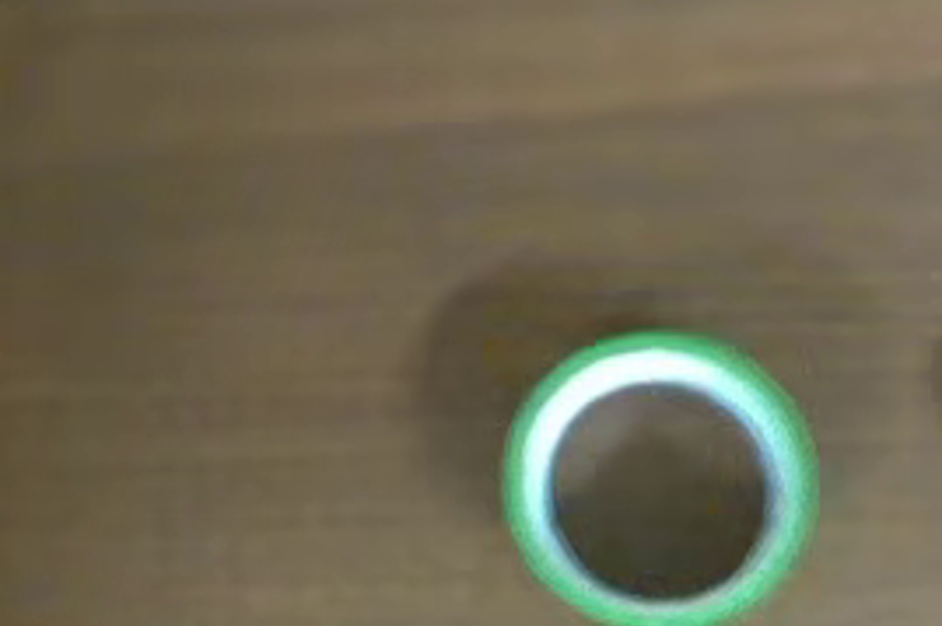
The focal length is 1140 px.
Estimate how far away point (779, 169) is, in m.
0.405
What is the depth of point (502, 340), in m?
0.417
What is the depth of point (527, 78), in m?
0.439
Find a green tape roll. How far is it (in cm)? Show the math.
Position in the image: (663, 358)
Opposite edges: (506, 484), (817, 484)
Apparent size = 817 - 506 = 311 px
True size: about 9.2 cm
Depth = focal length * true size / apparent size = 1140 * 9.2 / 311 = 33.7 cm
